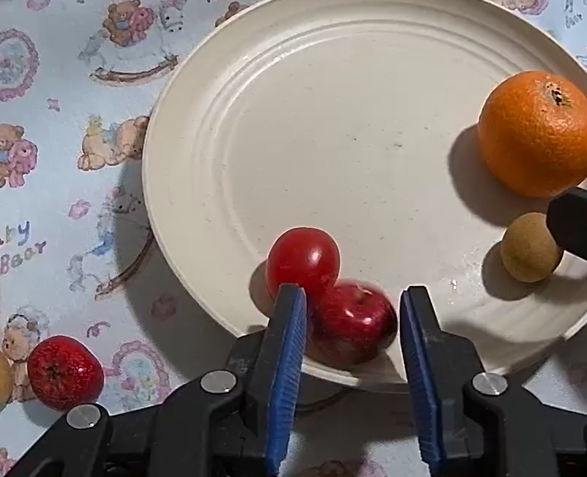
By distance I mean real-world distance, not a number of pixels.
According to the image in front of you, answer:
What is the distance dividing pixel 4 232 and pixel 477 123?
0.22m

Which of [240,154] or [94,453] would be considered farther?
[240,154]

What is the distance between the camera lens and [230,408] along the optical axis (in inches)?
3.19

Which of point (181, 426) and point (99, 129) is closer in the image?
point (181, 426)

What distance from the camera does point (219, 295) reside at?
14.1cm

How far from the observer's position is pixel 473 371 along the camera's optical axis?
0.09 m

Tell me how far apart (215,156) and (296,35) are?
76mm

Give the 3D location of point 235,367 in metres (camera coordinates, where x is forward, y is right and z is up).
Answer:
(0.093, -0.013, -0.028)

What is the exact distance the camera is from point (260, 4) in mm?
196

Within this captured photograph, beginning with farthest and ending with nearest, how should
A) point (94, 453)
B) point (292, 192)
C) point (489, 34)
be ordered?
point (489, 34)
point (292, 192)
point (94, 453)

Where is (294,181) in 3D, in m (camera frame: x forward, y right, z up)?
(0.177, 0.000, 0.022)

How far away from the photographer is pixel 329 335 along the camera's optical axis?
4.99 inches

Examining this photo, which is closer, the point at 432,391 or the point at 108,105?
the point at 432,391

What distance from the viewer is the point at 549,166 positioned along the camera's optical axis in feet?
0.46

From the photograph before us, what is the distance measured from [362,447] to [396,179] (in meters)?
0.10

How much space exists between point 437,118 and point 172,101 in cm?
11.4

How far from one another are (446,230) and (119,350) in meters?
0.13

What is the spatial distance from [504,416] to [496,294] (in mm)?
89

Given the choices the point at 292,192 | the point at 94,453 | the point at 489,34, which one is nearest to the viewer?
the point at 94,453

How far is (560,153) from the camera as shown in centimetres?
13.7

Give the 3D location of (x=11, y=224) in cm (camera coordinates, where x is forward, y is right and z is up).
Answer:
(18.6, -13.6, 0.2)

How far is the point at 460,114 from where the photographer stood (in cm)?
18.5

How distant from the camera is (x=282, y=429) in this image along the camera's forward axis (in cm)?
8.2
